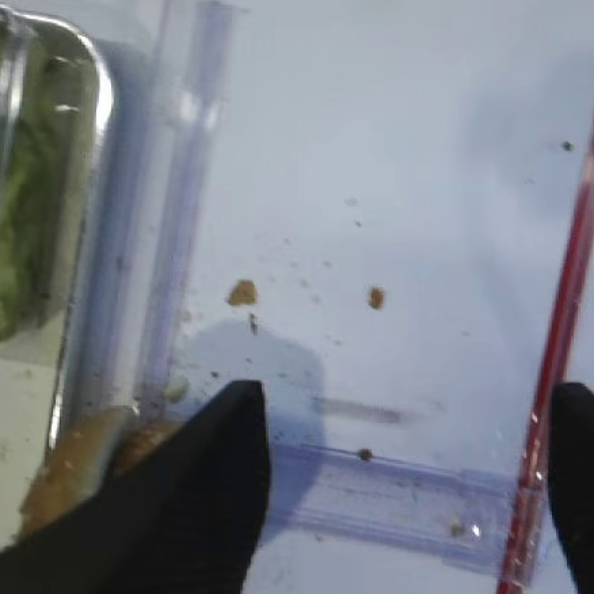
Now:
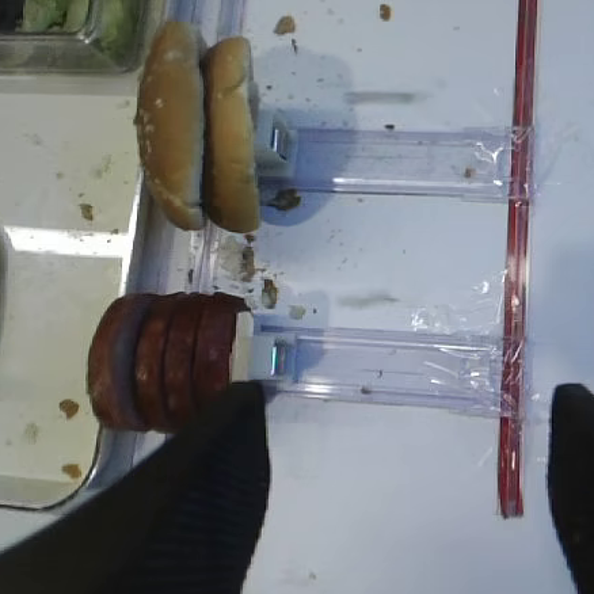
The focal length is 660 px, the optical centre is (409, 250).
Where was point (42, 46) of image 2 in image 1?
out of view
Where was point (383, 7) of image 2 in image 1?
[374, 292]
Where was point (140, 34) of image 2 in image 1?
[44, 281]
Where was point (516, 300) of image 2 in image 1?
out of view
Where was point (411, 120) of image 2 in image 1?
[396, 447]
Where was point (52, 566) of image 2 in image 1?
on the gripper
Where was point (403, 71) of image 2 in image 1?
[392, 381]
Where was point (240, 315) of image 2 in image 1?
out of view
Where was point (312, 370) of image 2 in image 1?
out of view
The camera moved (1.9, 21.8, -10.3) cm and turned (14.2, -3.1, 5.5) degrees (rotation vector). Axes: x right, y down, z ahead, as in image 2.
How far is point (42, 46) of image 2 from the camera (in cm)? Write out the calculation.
In image 1: out of view, so can't triangulate
Depth by eye ≈ 34.6 cm
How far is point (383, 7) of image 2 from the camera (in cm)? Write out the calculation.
In image 1: (374, 292)
Lens distortion: small
Without the rotation = (374, 292) rotated by (-14.2, 3.1, -5.5) degrees = (422, 464)
Shift in y = 464 - 7 = 457 px
Pixels from centre = 464 - 250 = 214 px
Depth = (focal length * move down - pixels from centre * move ahead) / shift = (660 * 21.8 - 214 * (-10.3)) / 457 = (14388 - (-2204.2)) / 457 = 16592.2 / 457 = 36.3 cm
